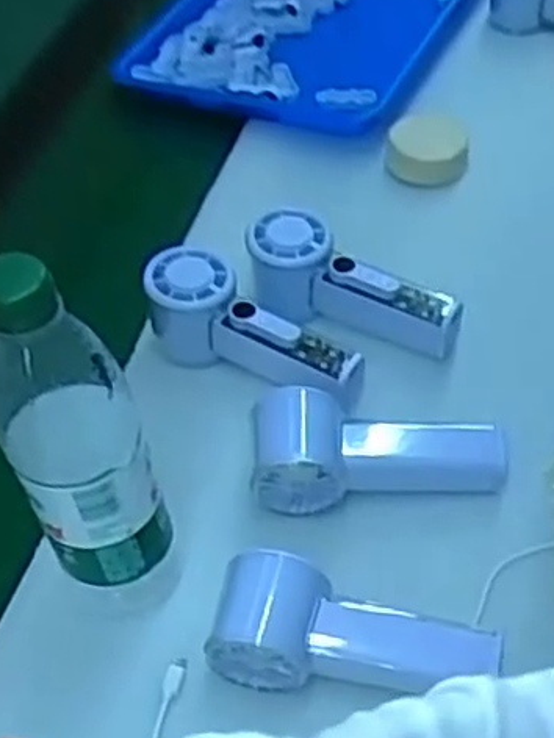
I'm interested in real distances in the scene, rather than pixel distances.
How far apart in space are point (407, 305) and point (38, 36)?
3.537 ft

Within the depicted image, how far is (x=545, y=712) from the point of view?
0.168m

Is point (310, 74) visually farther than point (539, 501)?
Yes

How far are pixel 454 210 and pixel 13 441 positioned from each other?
509mm

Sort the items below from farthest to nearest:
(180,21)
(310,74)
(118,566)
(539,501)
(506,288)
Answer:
(180,21), (310,74), (506,288), (539,501), (118,566)

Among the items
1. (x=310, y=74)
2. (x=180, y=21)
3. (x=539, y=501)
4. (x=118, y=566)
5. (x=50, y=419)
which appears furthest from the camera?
(x=180, y=21)

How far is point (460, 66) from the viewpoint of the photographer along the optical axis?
930 mm

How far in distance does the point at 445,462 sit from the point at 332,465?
0.233ft

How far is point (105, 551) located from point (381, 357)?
260 millimetres

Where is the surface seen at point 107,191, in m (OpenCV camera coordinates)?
(-0.162, -0.168, 1.085)

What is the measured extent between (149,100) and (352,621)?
1.979 ft

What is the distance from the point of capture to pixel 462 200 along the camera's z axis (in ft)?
2.892

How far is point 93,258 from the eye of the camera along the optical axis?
3.767 ft

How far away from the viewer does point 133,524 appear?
0.532 meters

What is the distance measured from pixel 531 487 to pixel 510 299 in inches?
10.24

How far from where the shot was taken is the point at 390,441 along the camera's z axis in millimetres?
620

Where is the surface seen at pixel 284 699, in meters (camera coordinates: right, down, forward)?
(0.003, 0.178, 0.535)

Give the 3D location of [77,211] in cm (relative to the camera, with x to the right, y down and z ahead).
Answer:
(-19.8, -15.3, 112.6)

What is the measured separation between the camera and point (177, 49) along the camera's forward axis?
0.995 meters

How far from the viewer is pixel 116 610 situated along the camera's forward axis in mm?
584

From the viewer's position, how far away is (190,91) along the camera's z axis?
0.948m

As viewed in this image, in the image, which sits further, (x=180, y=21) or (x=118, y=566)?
(x=180, y=21)

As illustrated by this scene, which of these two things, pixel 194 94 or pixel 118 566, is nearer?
pixel 118 566
